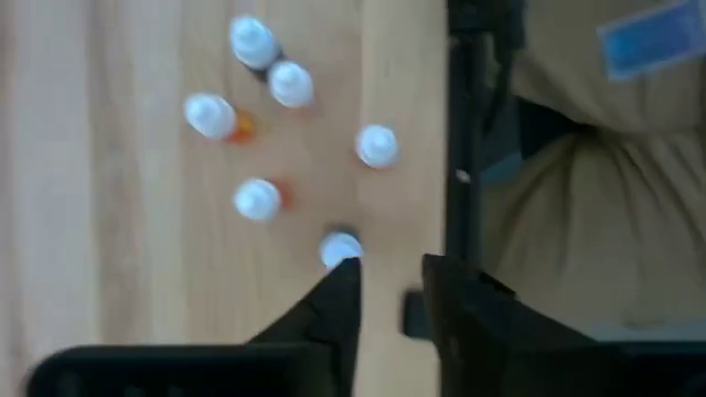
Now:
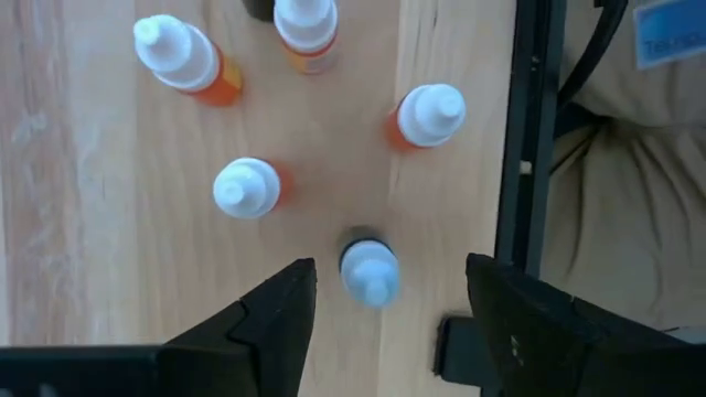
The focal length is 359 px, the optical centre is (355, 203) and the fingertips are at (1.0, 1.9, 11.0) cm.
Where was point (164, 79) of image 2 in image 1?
[203, 133]
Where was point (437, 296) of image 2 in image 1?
[401, 275]
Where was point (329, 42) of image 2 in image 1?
[308, 102]
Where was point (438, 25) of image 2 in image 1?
[389, 77]
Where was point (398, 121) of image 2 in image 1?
[356, 152]
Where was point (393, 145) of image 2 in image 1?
[358, 166]
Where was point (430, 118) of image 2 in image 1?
[376, 150]
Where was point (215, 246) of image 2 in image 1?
[238, 242]
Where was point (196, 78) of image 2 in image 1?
[223, 132]
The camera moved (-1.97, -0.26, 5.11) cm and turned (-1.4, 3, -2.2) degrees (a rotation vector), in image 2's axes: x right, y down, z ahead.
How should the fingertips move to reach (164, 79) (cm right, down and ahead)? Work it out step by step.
Same point in image 1: (203, 133)
Lens distortion: small
Without the rotation = (203, 133) rotated by (1.4, -3, 2.2) degrees = (183, 116)
Shift in y = 116 - 79 = 37 px
Pixels from centre = 116 - 203 = -87 px
Depth = (focal length · move down - pixels from centre · move ahead) / shift = (359 · (-0.26) - (-87) · 5.11) / 37 = (-93.34 - (-444.57)) / 37 = 351.23 / 37 = 9.5 cm
Right of the camera = (x - centre x) · depth / focal length = (164 - 355) · 9.5 / 359 = -5.1 cm
Down from the camera = (y - centre y) · depth / focal length = (79 - 203) · 9.5 / 359 = -3.3 cm
Offset = (right, down, depth) - fingertips = (-5.1, -3.3, 9.5) - (1.0, 1.9, 11.0) = (-6.1, -5.2, -1.5) cm
Is that point where the fingertips would close? no
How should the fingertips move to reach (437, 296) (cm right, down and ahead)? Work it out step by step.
Same point in image 1: (401, 275)
Lens distortion: small
Without the rotation = (401, 275) rotated by (1.4, -3, 2.2) degrees = (379, 267)
Shift in x = 379 - 437 = -58 px
Pixels from centre = 379 - 355 = 24 px
Depth = (focal length · move right - pixels from centre · move ahead) / shift = (359 · (-1.97) - 24 · 5.11) / (-58) = (-707.23 - 122.64) / (-58) = -829.87 / (-58) = 14.3 cm
Right of the camera = (x - centre x) · depth / focal length = (437 - 355) · 14.3 / 359 = 3.3 cm
Down from the camera = (y - centre y) · depth / focal length = (296 - 203) · 14.3 / 359 = 3.7 cm
Offset = (right, down, depth) - fingertips = (3.3, 3.7, 14.3) - (1.0, 1.9, 11.0) = (2.3, 1.8, 3.3) cm
Is that point where the fingertips would close? no
